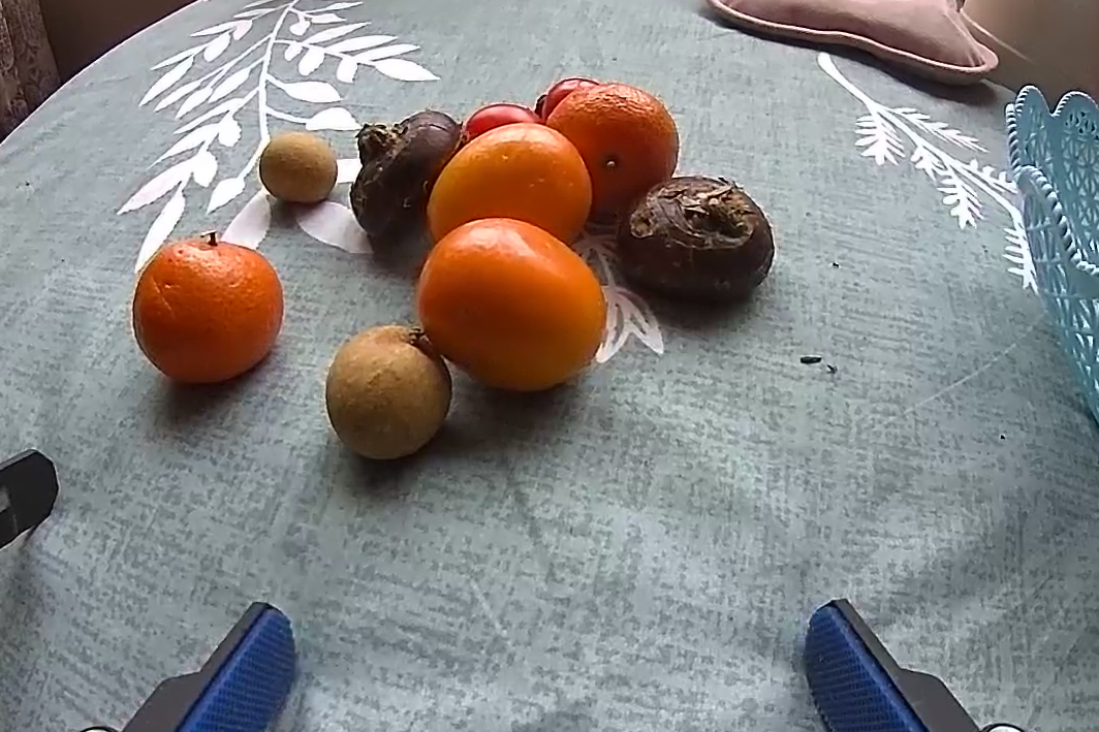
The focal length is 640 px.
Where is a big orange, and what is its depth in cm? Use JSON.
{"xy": [511, 305], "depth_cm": 12.3}
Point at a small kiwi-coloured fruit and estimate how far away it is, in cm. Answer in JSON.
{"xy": [385, 384], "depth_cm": 12.1}
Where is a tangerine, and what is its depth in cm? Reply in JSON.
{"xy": [208, 309], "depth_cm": 13.1}
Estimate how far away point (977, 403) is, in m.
0.140
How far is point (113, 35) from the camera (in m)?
0.641
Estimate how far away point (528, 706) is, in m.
0.102
